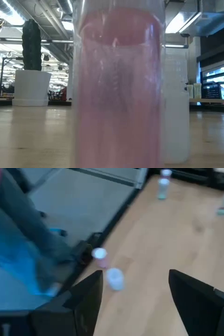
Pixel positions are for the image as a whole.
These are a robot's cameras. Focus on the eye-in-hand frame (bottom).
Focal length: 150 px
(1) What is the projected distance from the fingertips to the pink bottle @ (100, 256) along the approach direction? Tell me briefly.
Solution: 0.218 m ahead.
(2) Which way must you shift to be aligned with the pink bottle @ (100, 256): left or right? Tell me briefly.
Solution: Pretty sure it's left.
